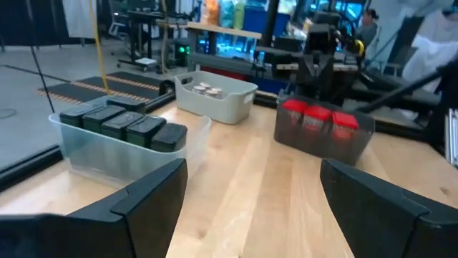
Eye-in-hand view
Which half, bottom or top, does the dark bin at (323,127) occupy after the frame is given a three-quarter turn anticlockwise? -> Bottom.
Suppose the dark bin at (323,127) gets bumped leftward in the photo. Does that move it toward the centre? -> Yes.
